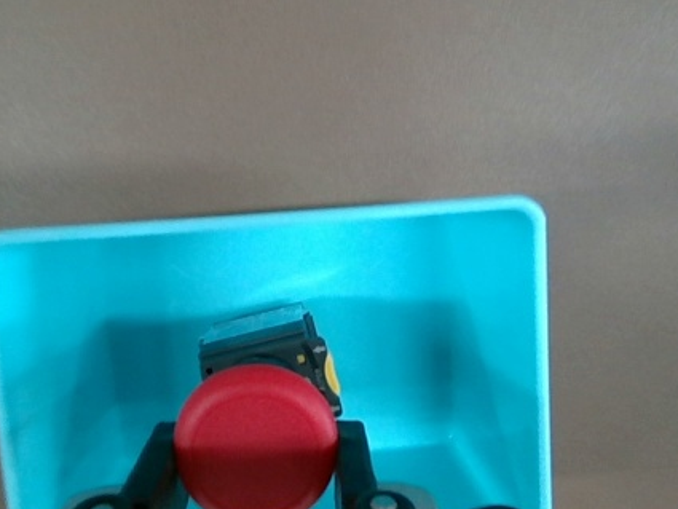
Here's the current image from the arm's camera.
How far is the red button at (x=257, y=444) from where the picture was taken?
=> 14.3 centimetres.
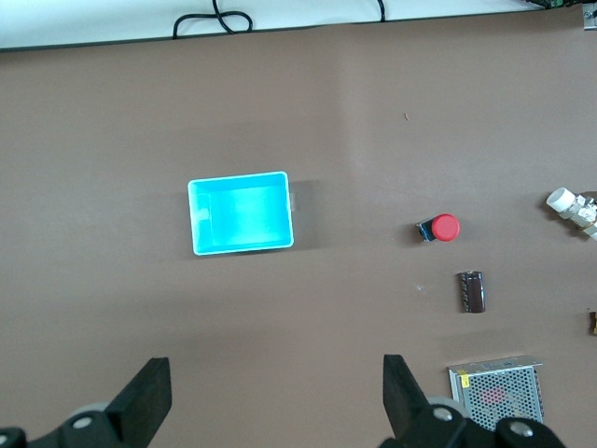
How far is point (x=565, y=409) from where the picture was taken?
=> 56.7 centimetres.
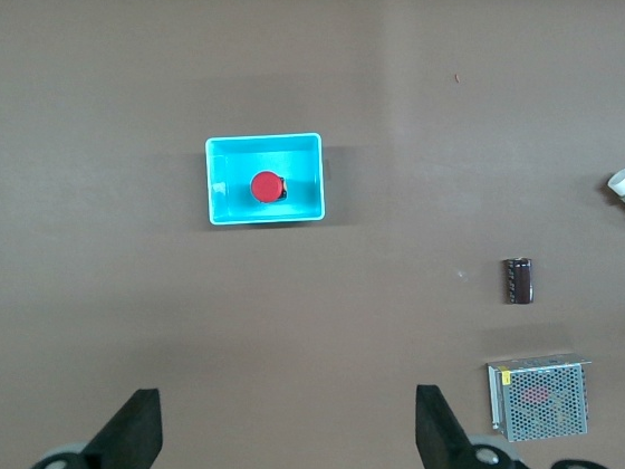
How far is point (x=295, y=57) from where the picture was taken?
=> 60.1 centimetres.
